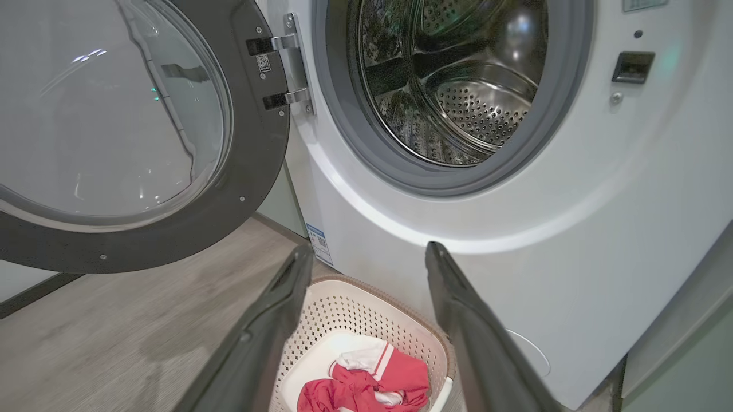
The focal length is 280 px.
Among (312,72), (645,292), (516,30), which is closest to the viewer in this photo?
(645,292)

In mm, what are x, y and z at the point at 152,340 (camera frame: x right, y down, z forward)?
(-490, 304, 632)

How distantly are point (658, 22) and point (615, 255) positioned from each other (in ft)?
0.635

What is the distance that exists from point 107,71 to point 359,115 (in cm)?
32.3

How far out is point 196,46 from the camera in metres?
0.330

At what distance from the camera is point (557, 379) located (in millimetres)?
389

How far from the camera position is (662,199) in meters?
0.211

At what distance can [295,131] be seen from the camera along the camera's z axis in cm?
50.7

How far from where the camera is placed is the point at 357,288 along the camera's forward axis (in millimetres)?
501

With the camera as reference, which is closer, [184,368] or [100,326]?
[184,368]

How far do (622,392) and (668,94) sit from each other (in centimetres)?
38.8

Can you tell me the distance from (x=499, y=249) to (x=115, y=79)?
1.641 ft

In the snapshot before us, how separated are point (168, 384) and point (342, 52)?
26.99 inches

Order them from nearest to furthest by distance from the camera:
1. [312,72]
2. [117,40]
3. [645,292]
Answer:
[645,292] → [117,40] → [312,72]

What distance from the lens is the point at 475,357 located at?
63 millimetres

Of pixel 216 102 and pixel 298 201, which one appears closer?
pixel 216 102

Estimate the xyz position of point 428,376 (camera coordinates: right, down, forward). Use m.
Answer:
(0.101, 0.266, 0.438)

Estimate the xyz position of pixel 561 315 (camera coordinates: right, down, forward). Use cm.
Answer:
(23.6, 12.8, 33.0)

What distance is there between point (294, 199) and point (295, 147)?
0.169 metres

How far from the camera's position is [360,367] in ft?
1.436

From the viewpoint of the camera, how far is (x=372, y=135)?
45.9 cm

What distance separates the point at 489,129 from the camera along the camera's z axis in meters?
0.643
